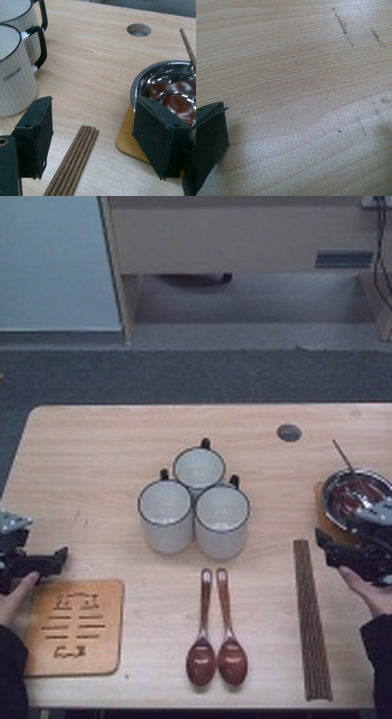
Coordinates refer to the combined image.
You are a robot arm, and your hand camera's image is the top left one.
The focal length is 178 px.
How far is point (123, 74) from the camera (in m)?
0.294
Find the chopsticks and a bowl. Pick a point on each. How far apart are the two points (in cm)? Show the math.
Chopsticks: at (73, 161), depth ≈ 20.7 cm
Bowl: at (192, 101), depth ≈ 23.2 cm
Difference across the image ≈ 17.0 cm
Depth difference = 23.2 - 20.7 = 2.5 cm
Straight-line distance = sqrt(difference across the image^2 + depth difference^2) = sqrt(17.0^2 + 2.5^2) = 17.2 cm
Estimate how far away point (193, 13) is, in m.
1.530
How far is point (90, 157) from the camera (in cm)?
21.3
